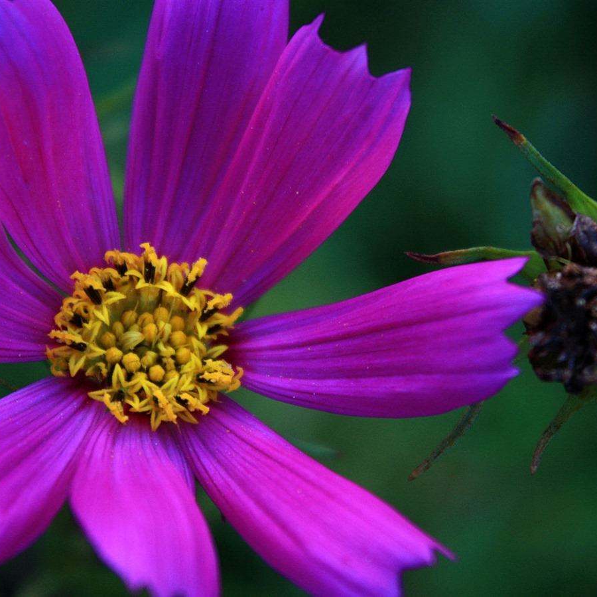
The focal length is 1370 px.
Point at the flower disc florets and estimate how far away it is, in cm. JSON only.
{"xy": [145, 336], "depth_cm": 10.9}
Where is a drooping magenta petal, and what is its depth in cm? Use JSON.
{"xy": [393, 345], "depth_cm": 10.3}
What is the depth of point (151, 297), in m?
0.11
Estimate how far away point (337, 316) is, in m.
0.11
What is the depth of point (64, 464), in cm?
9.9
